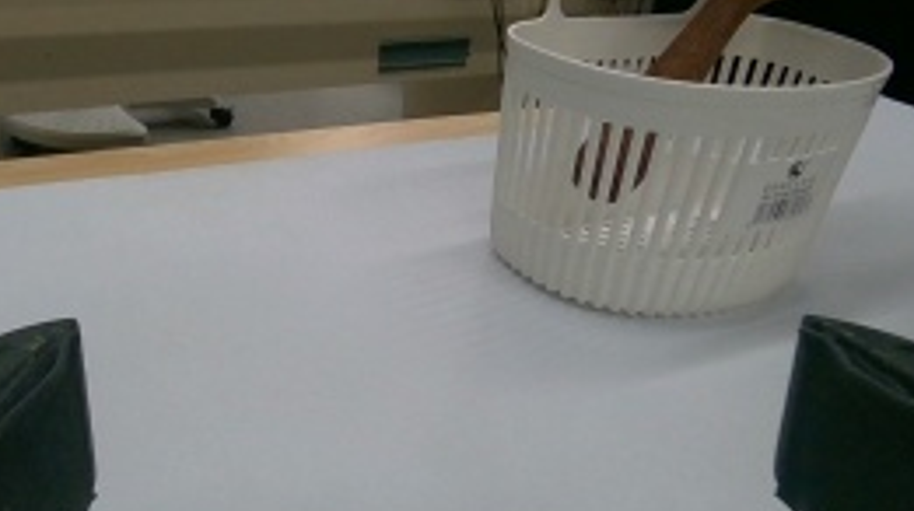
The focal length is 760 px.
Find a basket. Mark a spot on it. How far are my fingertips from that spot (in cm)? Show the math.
Where the fingertips would meet: at (416, 355), depth ≈ 11.4 cm
Basket: at (667, 176), depth ≈ 28.1 cm
Forward = object depth − fingertip depth = 28.1 − 11.4 = 16.7 cm
Right of the fingertips ≈ 10.7 cm
Down from the fingertips ≈ -5.5 cm
Total distance = √(forward² + right² + down²) = √(16.7² + 10.7² + (-5.5)²) = 20.6 cm
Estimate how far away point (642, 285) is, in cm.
30.7
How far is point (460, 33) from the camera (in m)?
1.60
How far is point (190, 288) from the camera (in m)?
0.33
